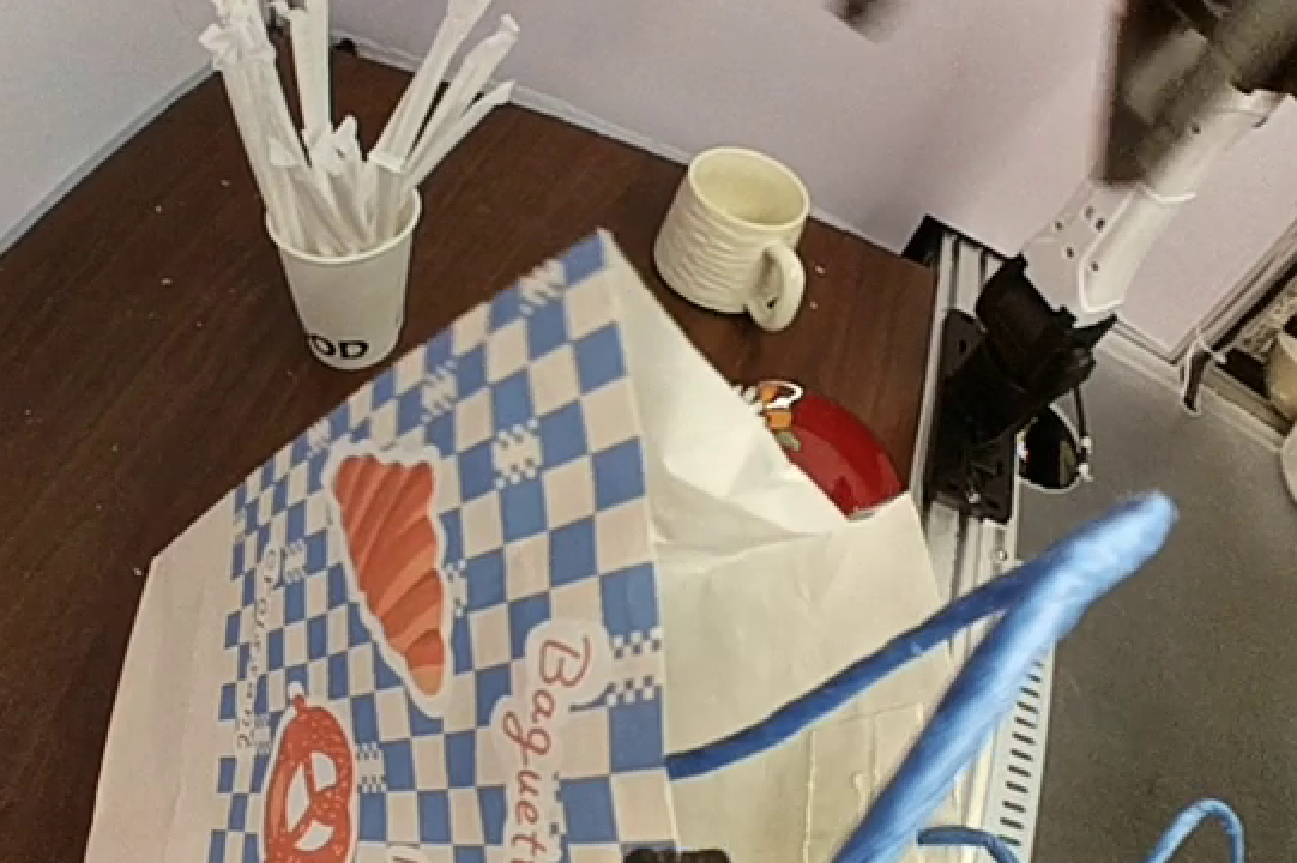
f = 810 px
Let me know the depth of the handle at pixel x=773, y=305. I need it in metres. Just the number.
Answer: 0.556
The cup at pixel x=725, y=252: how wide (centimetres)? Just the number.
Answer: 9.1
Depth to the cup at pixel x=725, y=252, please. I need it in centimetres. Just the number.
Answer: 53.7
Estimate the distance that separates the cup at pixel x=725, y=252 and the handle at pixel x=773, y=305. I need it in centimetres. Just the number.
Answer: 5.1
